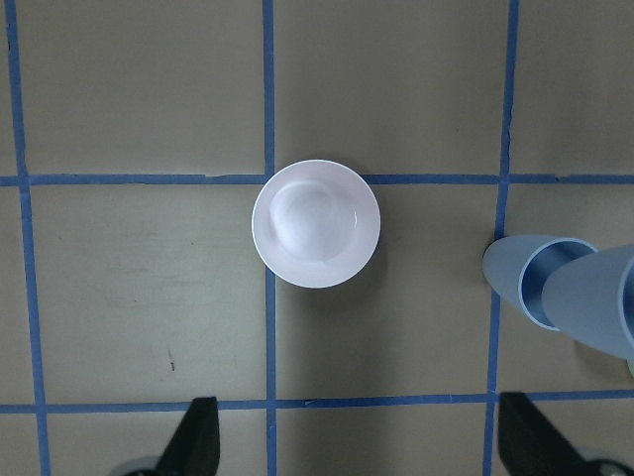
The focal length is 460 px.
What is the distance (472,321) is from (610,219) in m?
0.18

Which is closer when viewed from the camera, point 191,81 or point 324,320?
point 191,81

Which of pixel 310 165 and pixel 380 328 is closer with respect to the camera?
pixel 310 165

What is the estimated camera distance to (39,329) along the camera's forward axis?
1.557 feet

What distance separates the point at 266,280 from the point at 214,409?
346 mm

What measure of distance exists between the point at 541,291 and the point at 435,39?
0.835 ft

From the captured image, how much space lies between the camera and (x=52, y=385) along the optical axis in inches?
19.13

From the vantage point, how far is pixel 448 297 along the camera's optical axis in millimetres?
493

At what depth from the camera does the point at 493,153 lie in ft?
1.53

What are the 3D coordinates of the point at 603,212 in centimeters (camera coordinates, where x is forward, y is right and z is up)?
(48.5, 29.2, 2.5)

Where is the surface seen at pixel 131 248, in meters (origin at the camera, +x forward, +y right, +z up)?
(0.464, -0.194, -0.012)

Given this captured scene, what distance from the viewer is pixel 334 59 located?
44.3cm

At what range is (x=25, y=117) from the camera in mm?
438

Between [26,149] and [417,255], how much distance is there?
398 millimetres

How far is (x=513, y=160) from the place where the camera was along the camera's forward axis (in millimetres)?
470

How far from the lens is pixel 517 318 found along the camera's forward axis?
1.647 feet

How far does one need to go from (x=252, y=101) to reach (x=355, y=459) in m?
0.40

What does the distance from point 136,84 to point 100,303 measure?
22.1 centimetres

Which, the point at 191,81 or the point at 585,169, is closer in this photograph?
the point at 191,81

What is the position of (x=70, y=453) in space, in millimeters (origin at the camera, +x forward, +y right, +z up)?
(500, -276, -235)

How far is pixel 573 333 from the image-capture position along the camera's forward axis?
34.1cm
